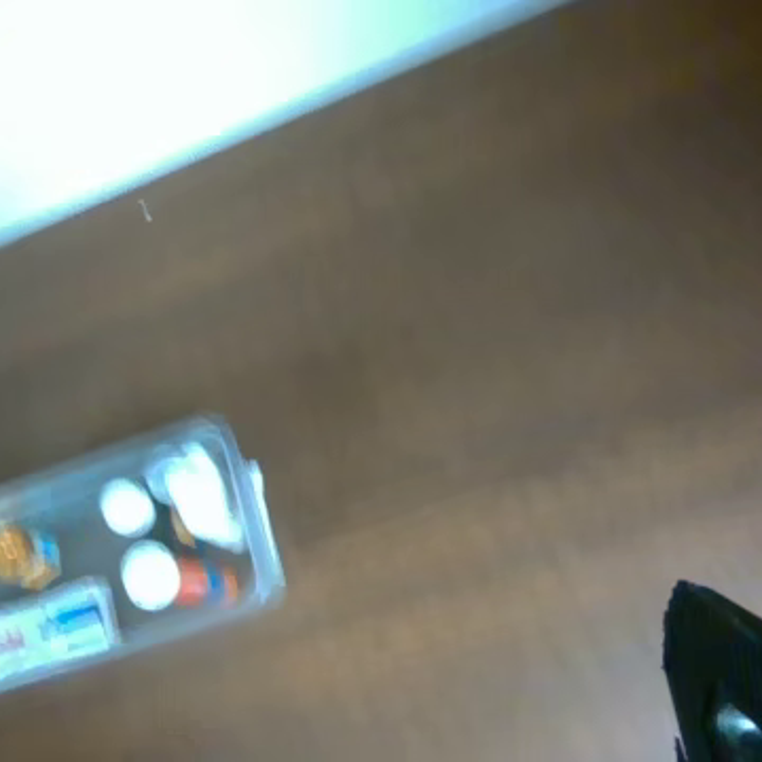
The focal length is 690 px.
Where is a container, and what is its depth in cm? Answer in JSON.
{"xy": [45, 553], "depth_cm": 57.8}
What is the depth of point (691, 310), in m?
0.526
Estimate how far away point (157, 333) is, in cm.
63.6
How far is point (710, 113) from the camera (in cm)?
57.4
